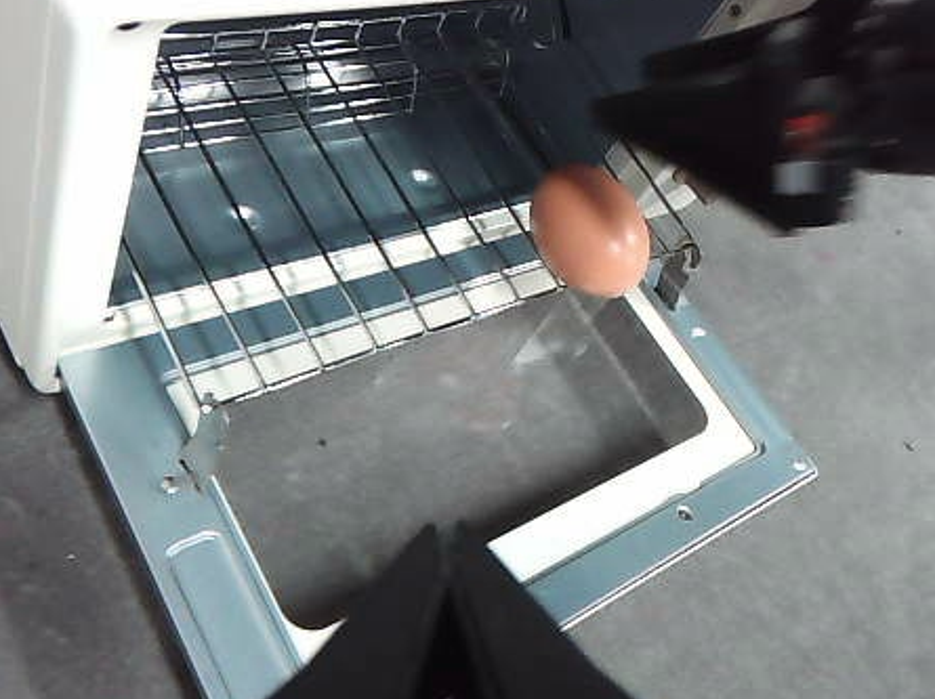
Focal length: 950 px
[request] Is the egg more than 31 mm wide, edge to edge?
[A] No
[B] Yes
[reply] B
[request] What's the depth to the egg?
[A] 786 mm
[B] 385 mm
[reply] B
